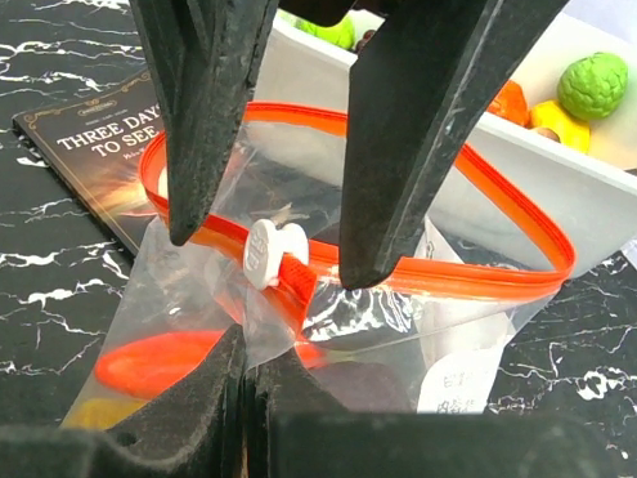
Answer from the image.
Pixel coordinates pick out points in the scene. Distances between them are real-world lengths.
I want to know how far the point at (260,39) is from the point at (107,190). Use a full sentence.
A straight line from the point at (260,39) to the point at (107,190) would be 15.0 in long.

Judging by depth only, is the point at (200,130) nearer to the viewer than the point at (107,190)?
yep

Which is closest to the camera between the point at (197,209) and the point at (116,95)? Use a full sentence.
Of the point at (197,209) and the point at (116,95), the camera is closer to the point at (197,209).

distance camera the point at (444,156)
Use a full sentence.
In camera coordinates, the point at (444,156) has a depth of 4.8 in.

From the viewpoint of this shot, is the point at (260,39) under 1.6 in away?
nope

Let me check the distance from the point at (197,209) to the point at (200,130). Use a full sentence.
The distance separating the point at (197,209) and the point at (200,130) is roughly 0.6 in.

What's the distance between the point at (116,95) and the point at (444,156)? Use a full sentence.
The actual distance between the point at (116,95) and the point at (444,156) is close to 18.7 in.

